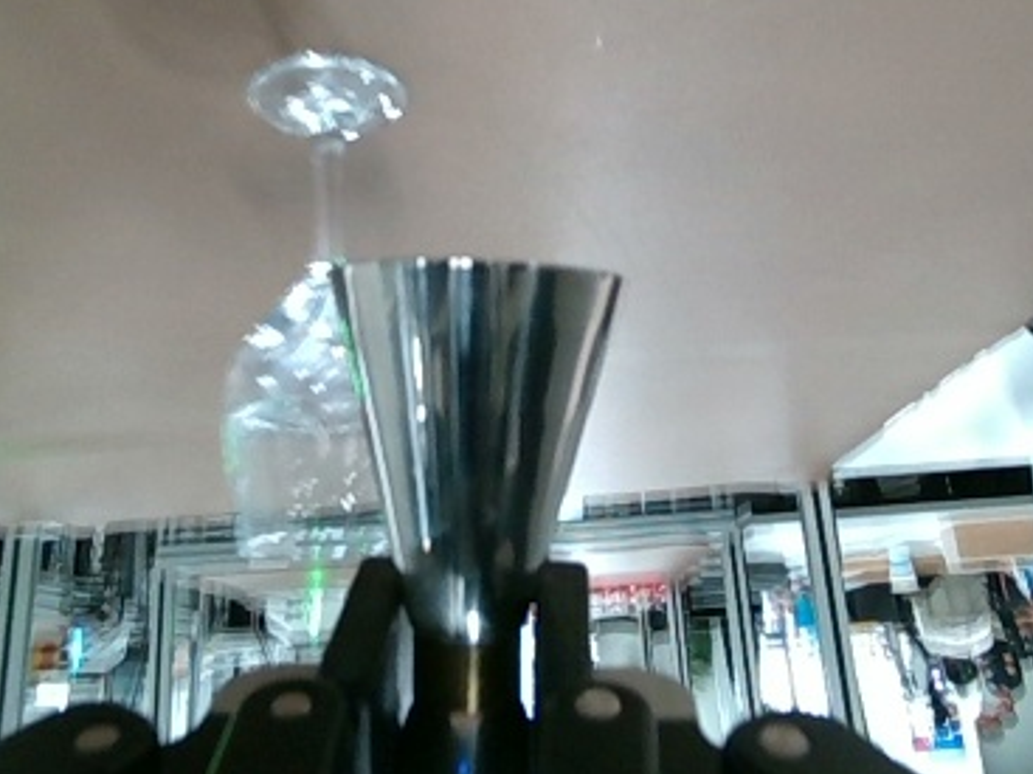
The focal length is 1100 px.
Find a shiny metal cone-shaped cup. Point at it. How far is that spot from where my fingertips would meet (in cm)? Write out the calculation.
Where the fingertips would meet: pixel (469, 663), depth ≈ 16.4 cm
Shiny metal cone-shaped cup: pixel (477, 353), depth ≈ 13.2 cm
Ahead = object depth − fingertip depth = 13.2 − 16.4 = -3.2 cm
Right of the fingertips ≈ 0.3 cm
Down from the fingertips ≈ -5.0 cm
Total distance = √(ahead² + right² + down²) = √((-3.2)² + 0.3² + (-5.0)²) = 5.9 cm
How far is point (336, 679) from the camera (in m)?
0.12
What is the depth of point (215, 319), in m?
0.76
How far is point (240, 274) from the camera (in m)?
0.69
